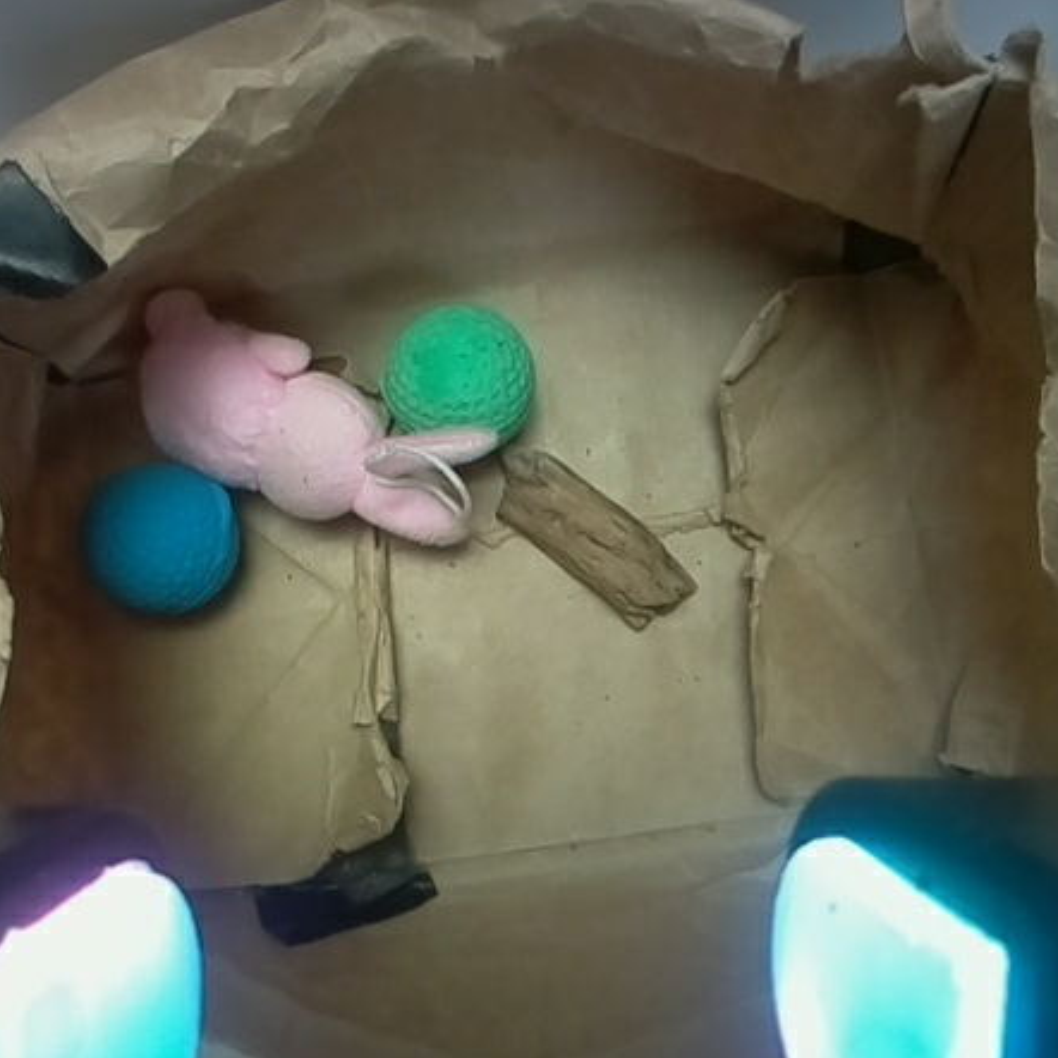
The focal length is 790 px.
Prompt: In the real world, how wide is the teal-blue ball? (in centimeters) A rough figure will do.
Response: 4 centimeters

Prompt: Give an estimate of the distance between the pink bunny @ (281, 436) and the teal-blue ball @ (168, 537). (in centimeters) A rough figure will do.
Response: 4 centimeters

